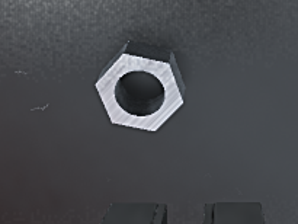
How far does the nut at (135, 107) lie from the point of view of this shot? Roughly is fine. 8 inches
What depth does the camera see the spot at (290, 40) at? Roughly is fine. 7 inches
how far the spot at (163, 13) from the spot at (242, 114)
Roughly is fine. 2 inches
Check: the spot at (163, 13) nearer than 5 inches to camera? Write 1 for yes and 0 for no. 0
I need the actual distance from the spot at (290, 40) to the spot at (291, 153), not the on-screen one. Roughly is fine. 2 inches
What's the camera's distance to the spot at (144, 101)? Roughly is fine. 8 inches
